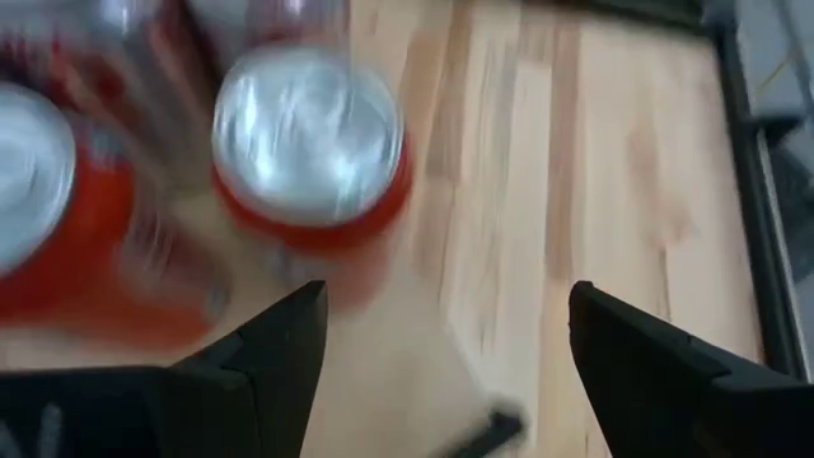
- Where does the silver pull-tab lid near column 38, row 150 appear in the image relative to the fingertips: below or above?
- above
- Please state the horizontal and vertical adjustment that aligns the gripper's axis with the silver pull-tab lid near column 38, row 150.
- left 10.5 centimetres, up 3.8 centimetres
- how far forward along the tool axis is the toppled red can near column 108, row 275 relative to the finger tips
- 1.1 centimetres
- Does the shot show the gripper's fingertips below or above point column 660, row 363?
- above
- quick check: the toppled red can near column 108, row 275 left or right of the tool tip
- left
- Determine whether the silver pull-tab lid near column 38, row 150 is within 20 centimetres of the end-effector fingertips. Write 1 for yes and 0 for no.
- 1
